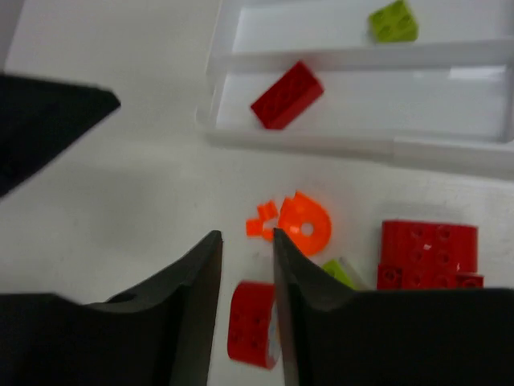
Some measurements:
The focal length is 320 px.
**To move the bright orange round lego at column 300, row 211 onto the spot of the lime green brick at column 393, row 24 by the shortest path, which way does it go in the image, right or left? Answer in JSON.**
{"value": "right"}

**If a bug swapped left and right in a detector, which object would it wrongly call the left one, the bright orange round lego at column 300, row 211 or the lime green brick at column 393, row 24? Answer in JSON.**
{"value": "the lime green brick"}

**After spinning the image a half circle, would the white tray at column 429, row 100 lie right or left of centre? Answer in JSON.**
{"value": "left"}

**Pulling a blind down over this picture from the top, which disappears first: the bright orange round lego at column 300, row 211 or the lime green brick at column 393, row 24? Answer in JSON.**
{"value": "the lime green brick"}

